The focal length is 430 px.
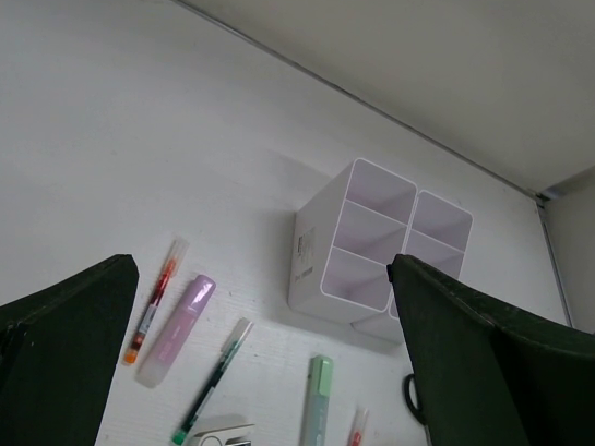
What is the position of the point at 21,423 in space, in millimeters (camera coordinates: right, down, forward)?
(-55, 40, 82)

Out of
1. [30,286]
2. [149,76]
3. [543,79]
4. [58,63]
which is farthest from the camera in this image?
[543,79]

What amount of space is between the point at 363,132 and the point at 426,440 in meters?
0.48

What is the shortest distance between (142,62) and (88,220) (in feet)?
0.79

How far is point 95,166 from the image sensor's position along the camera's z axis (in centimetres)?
45.8

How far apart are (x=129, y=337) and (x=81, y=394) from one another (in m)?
0.33

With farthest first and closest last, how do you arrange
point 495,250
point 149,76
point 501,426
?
1. point 495,250
2. point 149,76
3. point 501,426

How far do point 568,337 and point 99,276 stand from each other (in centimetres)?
11.2

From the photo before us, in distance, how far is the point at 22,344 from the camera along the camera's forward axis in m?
0.08

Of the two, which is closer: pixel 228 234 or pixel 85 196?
pixel 85 196

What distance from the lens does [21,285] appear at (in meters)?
0.38

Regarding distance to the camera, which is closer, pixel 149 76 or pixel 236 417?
pixel 236 417

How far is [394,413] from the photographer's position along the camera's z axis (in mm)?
534

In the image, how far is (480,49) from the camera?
0.69 metres

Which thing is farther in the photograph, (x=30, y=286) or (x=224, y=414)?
(x=224, y=414)

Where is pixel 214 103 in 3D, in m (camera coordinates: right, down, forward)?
(-0.116, -0.167, 0.589)

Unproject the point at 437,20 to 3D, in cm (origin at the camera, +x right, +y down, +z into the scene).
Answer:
(21.2, -30.9, 65.0)

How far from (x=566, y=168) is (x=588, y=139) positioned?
9.2 centimetres

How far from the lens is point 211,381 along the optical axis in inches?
16.78

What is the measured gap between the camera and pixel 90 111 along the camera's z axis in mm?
482

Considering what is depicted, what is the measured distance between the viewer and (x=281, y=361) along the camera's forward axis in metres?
0.48

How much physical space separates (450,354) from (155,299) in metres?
0.38

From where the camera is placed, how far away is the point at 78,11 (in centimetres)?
53.0
